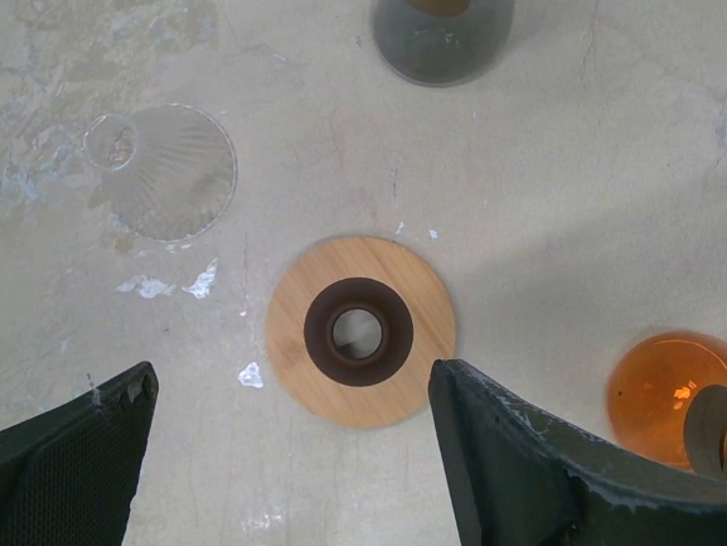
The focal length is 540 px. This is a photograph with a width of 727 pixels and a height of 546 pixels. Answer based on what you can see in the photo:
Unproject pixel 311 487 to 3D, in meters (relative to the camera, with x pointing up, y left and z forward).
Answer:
(-0.141, 0.034, 0.352)

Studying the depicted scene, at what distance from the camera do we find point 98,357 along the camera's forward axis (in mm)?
361

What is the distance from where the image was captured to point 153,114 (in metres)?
0.365

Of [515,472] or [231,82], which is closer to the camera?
[515,472]

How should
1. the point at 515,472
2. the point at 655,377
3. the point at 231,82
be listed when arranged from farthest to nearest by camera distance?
the point at 231,82 > the point at 655,377 > the point at 515,472

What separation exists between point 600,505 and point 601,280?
0.304 m

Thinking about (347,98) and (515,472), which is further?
(347,98)

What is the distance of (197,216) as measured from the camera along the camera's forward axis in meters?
0.361

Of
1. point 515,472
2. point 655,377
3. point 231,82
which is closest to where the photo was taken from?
point 515,472

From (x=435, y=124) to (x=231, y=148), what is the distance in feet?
0.447

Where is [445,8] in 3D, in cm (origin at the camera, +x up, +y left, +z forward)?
(13.3, -4.1, 27.5)

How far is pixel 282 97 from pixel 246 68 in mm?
33

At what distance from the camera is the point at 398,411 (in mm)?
340

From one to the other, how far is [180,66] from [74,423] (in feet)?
1.066

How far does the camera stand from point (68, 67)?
36.8 centimetres

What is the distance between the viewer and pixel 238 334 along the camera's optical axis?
0.357m

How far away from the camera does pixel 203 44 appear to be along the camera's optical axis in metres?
0.365

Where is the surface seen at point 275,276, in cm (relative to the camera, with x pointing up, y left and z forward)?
(-0.3, 5.9, 35.7)

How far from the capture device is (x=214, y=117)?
1.190ft

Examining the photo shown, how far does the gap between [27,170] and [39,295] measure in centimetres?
8.9

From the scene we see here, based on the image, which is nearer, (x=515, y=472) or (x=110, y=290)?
(x=515, y=472)

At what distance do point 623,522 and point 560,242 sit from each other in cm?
30.4

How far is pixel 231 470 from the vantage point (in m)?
0.354
